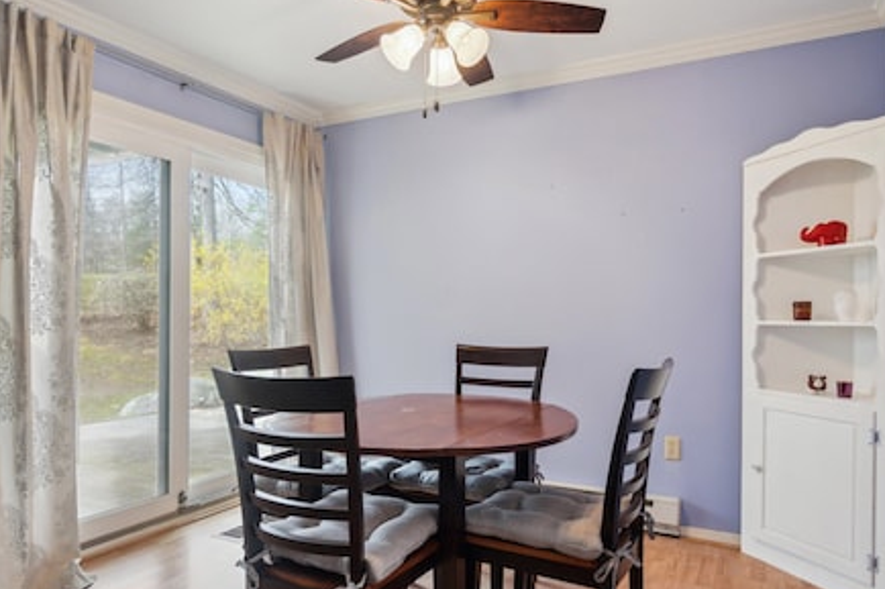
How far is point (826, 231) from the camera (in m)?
2.510
